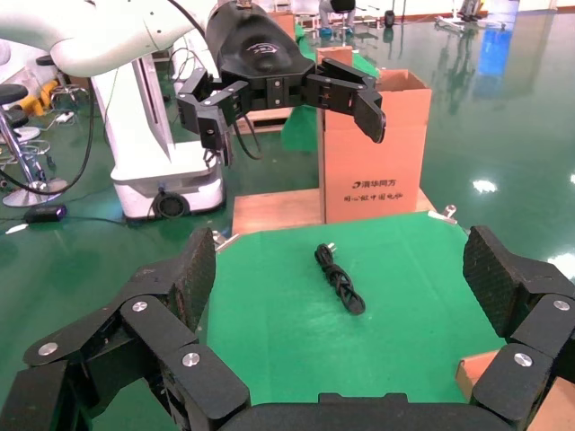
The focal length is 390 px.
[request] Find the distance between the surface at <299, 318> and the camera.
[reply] 73.0 centimeters
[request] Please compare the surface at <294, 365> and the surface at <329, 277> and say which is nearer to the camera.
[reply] the surface at <294, 365>
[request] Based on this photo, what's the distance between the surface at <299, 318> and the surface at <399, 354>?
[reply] 19.1 centimeters
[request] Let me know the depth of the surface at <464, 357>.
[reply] 62.4 centimeters
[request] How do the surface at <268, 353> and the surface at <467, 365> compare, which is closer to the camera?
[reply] the surface at <467, 365>
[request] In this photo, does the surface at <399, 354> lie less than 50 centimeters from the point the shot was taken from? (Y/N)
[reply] N
